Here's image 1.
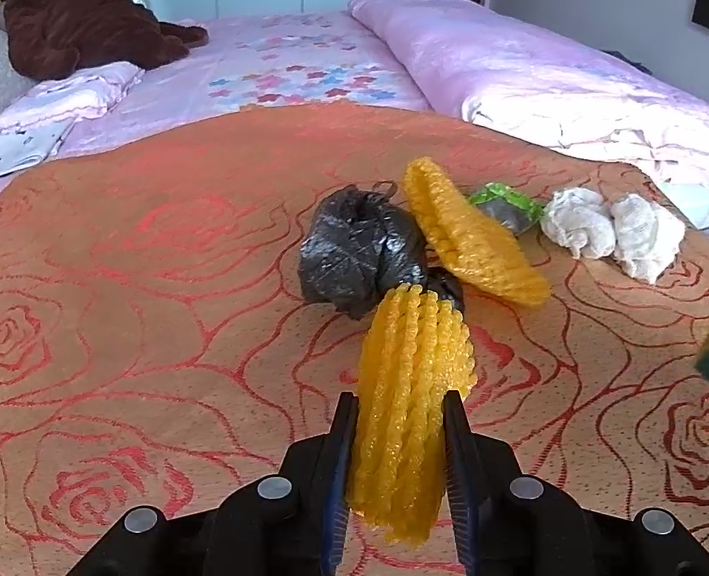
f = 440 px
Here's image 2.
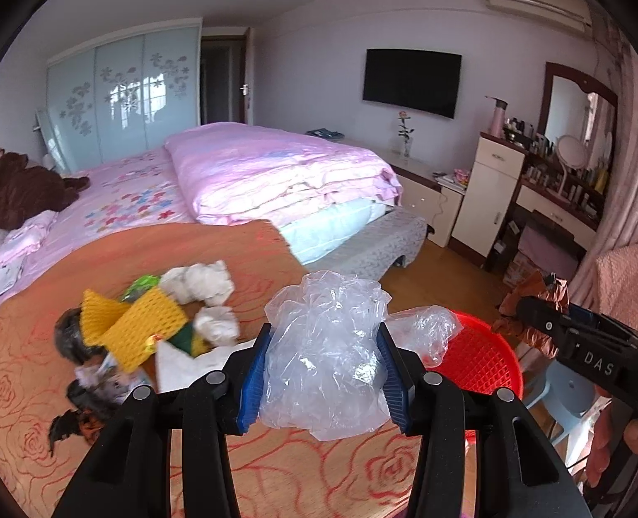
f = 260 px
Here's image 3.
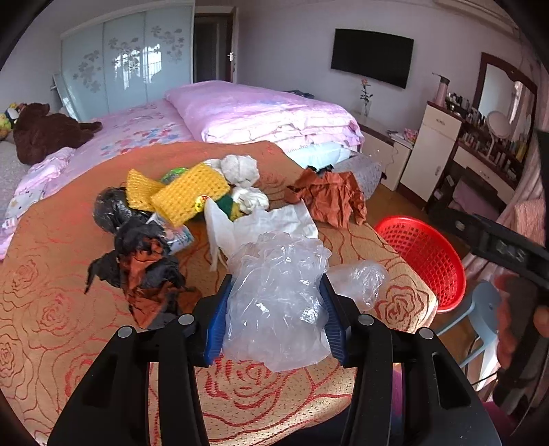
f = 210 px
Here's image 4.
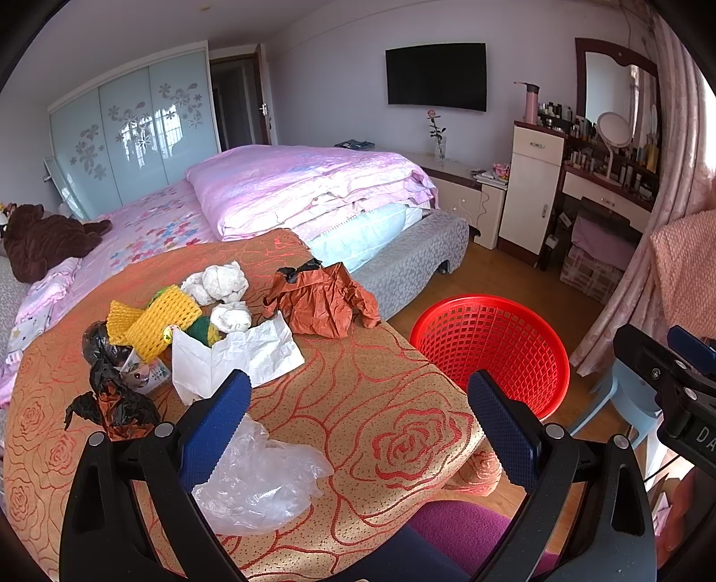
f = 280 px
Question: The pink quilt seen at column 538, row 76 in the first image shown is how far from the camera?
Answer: It's 64.9cm away.

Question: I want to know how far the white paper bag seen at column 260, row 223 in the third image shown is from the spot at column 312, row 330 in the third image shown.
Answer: 13.8cm

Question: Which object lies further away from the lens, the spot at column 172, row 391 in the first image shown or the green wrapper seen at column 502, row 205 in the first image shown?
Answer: The green wrapper seen at column 502, row 205 in the first image shown lies farther out.

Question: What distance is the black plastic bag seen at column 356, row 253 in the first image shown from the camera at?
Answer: Roughly 16.5cm.

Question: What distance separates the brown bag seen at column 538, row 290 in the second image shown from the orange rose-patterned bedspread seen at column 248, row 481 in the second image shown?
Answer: The distance is about 25.7cm.

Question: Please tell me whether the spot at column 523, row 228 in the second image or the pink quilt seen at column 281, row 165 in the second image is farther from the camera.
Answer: The spot at column 523, row 228 in the second image, by depth.

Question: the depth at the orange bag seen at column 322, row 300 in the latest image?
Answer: Approximately 24.3cm.

